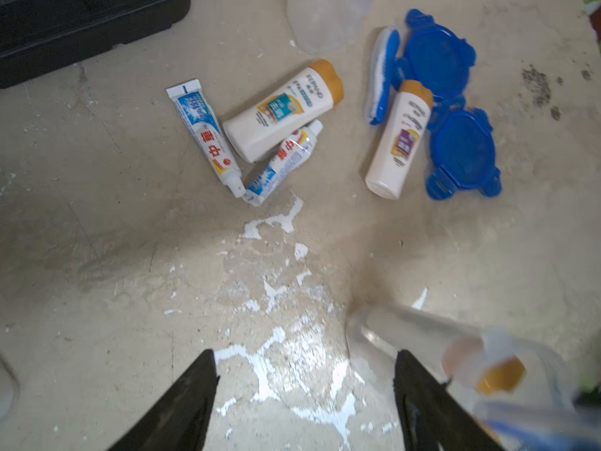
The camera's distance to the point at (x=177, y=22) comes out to 23.3 cm.
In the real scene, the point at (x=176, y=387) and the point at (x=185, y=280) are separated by 15.4 cm, point to point.
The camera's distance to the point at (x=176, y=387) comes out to 7.6 cm.
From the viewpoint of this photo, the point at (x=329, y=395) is 23.7 cm away.
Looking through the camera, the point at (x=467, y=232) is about 28.8 cm away.
